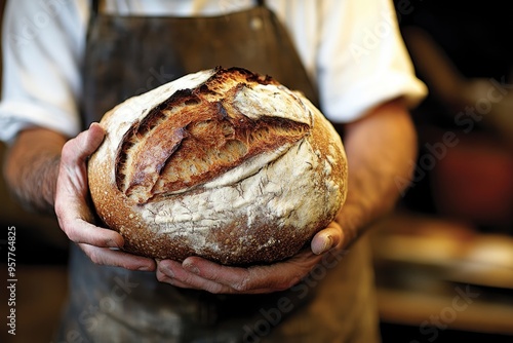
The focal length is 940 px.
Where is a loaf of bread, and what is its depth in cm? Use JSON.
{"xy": [218, 169], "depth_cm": 88.3}
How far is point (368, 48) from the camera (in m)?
1.180
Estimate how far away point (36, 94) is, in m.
1.135
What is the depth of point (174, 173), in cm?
88.3
